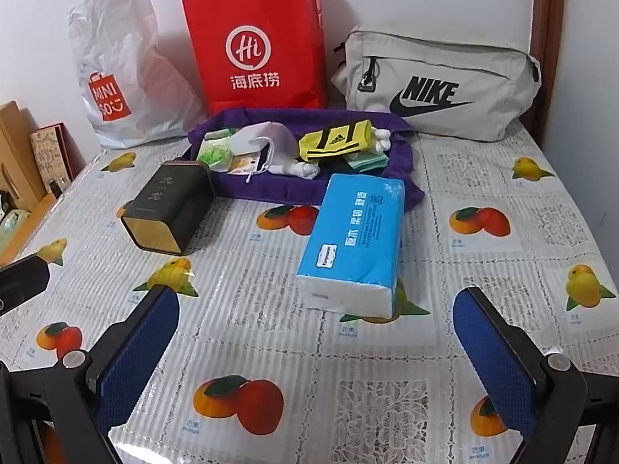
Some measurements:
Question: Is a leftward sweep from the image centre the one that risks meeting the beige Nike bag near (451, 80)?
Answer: No

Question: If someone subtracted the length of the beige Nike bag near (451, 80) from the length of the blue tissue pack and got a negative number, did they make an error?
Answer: No

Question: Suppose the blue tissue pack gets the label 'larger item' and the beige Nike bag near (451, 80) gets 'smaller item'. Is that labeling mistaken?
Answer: Yes

